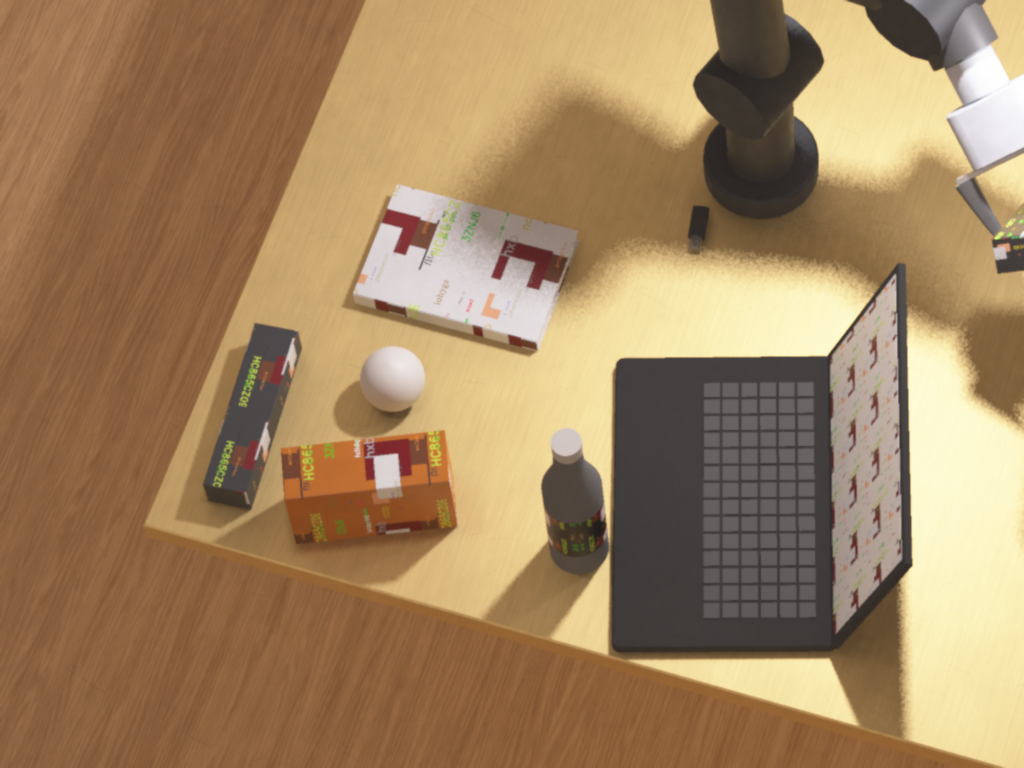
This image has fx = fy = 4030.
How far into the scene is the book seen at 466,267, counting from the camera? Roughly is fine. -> Around 4.2 m.
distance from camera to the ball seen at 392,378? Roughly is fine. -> The depth is 4.1 m.
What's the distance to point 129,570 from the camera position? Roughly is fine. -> It's 4.9 m away.
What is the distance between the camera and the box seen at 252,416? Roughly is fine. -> Around 4.1 m.
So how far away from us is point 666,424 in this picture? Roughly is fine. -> Looks like 4.1 m.
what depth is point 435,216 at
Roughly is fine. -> It's about 4.2 m away.
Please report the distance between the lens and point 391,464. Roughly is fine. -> I'd say 4.0 m.
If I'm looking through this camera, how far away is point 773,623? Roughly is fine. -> Point 773,623 sits about 4.0 m away.
